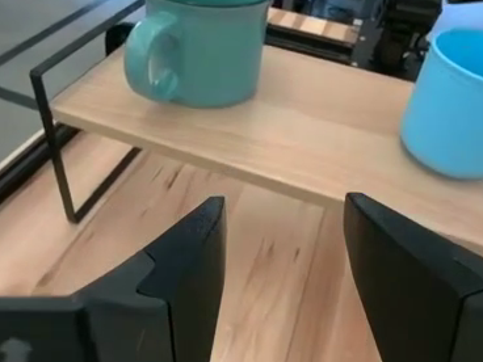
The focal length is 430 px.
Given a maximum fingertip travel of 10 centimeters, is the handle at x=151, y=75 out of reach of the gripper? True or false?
True.
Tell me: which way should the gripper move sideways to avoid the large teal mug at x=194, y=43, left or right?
Right.
